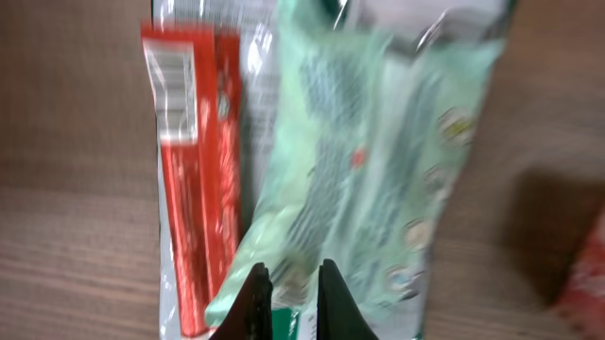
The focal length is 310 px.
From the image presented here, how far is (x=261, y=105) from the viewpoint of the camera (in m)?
0.12

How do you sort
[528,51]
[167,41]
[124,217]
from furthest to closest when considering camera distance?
[124,217]
[528,51]
[167,41]

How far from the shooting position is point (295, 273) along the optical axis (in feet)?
0.41

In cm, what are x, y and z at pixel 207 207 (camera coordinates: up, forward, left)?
(-1.4, 12.1, 3.8)

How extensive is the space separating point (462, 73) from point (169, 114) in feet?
0.38

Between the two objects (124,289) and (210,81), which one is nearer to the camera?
(210,81)

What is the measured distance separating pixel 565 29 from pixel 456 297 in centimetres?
13.5

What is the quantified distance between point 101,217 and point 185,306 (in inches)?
2.52

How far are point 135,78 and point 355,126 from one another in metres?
0.10

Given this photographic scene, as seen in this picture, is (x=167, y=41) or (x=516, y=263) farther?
(x=516, y=263)

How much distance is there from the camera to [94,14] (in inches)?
4.82

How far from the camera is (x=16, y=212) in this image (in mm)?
148

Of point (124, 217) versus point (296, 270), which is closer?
point (296, 270)

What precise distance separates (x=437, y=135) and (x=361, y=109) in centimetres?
3.7

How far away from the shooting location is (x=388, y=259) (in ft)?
0.47

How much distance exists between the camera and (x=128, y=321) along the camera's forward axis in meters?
0.17

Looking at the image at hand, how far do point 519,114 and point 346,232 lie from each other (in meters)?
0.09

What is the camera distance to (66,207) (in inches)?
5.80

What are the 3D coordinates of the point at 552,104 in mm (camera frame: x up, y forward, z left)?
(29, 134, -110)

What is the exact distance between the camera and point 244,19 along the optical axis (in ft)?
0.39

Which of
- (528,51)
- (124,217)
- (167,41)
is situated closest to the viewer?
(167,41)

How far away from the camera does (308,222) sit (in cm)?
12.6

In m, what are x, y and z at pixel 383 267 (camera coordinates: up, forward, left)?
(-0.046, 0.144, -0.038)
